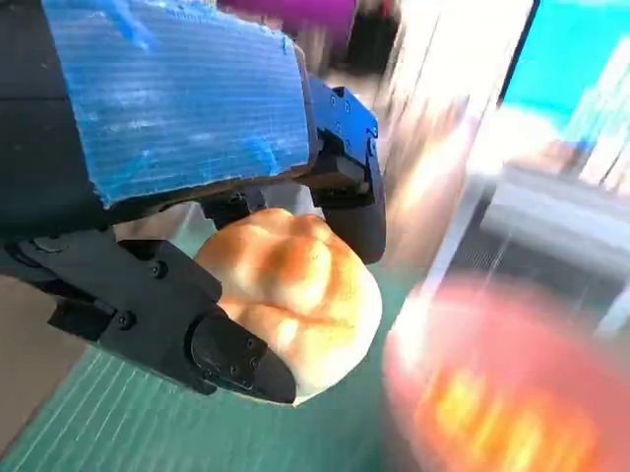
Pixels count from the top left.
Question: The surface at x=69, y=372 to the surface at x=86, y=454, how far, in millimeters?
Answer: Approx. 61 mm

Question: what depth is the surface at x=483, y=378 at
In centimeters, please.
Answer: Approx. 30 cm

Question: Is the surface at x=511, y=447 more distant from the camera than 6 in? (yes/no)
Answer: Yes

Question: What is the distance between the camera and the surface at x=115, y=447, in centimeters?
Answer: Approx. 23 cm

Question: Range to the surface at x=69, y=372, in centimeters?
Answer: Approx. 26 cm

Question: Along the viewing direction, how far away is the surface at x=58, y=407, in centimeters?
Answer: Approx. 24 cm

